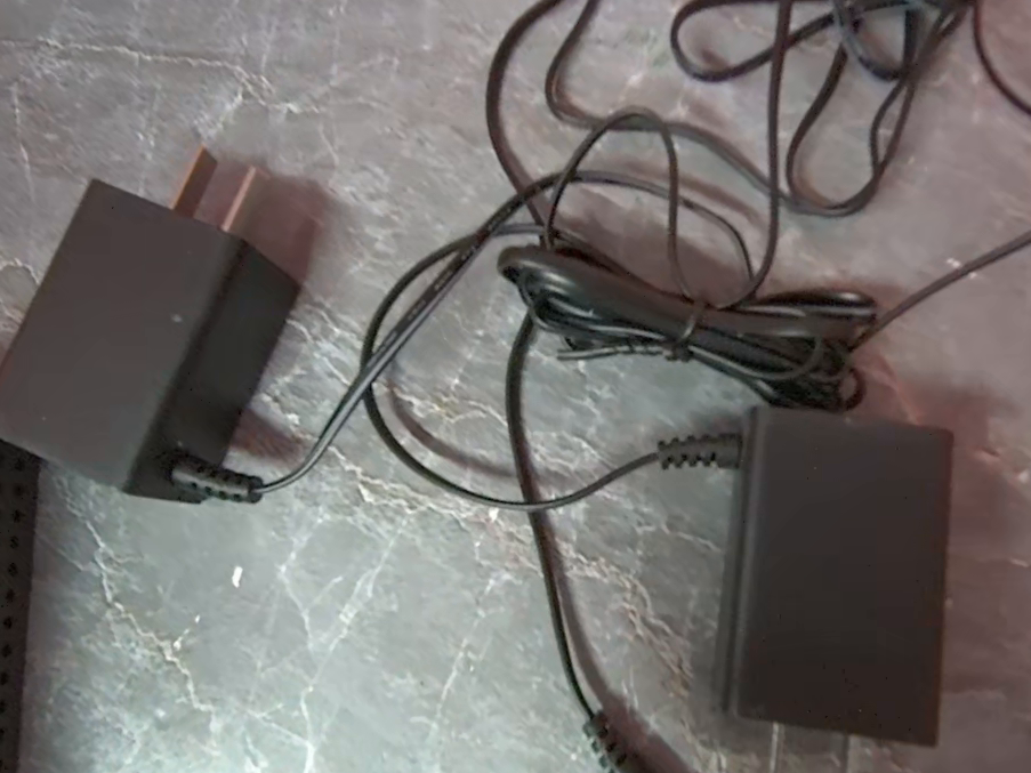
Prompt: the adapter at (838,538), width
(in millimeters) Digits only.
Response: 36

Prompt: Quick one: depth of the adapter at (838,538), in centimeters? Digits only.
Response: 12.9

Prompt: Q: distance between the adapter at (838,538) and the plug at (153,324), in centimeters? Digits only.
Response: 12.8

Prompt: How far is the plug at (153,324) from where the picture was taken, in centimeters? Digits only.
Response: 14.2

